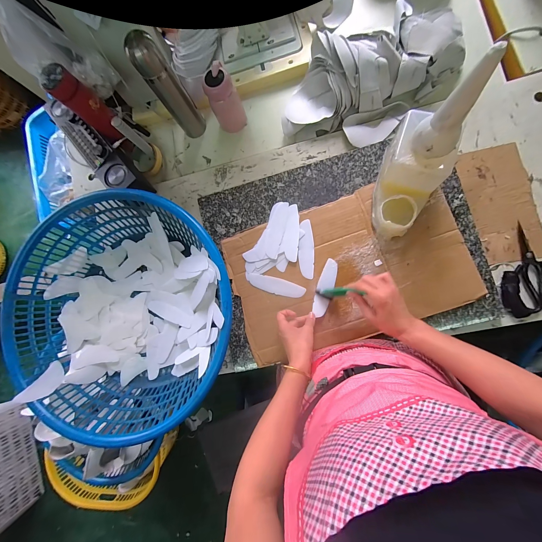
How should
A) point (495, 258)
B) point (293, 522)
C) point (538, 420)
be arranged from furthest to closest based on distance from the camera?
1. point (495, 258)
2. point (538, 420)
3. point (293, 522)

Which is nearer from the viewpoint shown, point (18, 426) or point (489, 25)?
point (489, 25)

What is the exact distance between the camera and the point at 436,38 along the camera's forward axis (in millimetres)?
509

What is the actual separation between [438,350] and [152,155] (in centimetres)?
81.5

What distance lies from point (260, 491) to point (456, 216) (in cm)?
63.3

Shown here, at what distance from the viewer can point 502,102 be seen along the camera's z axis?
540 mm

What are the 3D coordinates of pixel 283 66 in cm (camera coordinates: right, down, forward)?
(3.3, -53.5, 62.5)

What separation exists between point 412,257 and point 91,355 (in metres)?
0.816

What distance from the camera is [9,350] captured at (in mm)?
540

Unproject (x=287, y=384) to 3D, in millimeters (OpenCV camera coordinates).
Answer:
(28, 198, 418)

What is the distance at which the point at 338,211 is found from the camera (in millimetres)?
562

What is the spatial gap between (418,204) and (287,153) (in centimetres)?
33.0

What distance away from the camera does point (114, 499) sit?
3.883 feet

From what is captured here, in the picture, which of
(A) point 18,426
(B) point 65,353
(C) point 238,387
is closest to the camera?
(B) point 65,353

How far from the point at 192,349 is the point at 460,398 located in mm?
514

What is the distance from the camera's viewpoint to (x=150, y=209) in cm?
54.7

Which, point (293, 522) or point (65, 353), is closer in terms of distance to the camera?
point (293, 522)

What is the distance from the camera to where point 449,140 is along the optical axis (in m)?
0.401

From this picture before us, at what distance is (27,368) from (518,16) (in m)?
1.385

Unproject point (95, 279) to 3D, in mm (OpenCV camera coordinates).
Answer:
(-470, 23, 643)

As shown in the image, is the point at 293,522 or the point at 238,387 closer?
the point at 293,522

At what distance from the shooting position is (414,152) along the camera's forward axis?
430 mm

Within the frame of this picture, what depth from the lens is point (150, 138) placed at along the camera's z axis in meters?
0.698
